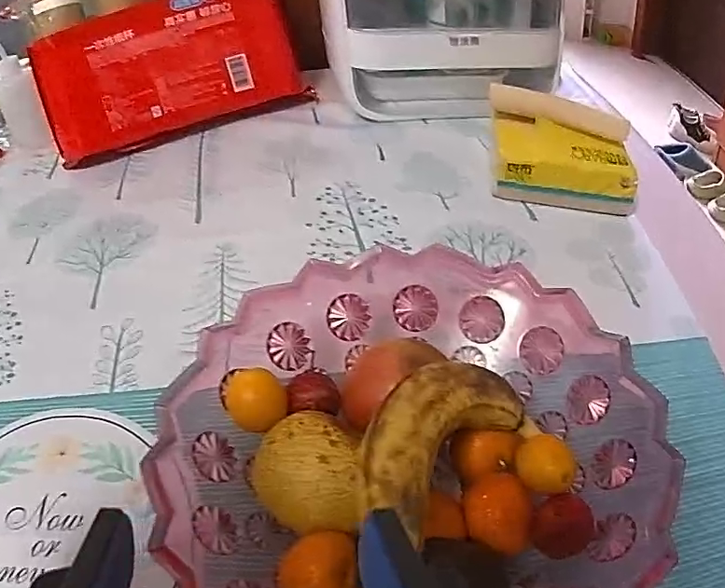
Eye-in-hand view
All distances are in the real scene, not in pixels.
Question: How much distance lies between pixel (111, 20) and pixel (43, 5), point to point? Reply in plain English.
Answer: ~8.4 cm

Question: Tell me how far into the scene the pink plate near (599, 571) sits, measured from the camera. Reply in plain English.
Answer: Roughly 24.4 cm.

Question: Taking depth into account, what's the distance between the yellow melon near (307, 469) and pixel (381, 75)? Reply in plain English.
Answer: Somewhere around 45.7 cm.

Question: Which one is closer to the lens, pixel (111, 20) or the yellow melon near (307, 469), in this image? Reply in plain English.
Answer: The yellow melon near (307, 469) is closer to the camera.

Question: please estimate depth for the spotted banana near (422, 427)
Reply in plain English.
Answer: Approximately 24.1 cm.

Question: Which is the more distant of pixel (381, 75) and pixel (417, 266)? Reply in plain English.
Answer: The farther one is pixel (381, 75).

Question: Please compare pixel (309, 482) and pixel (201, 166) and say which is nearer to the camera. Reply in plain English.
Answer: Pixel (309, 482) is closer.

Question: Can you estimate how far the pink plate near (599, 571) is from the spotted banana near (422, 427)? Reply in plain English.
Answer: Close to 12.3 cm.

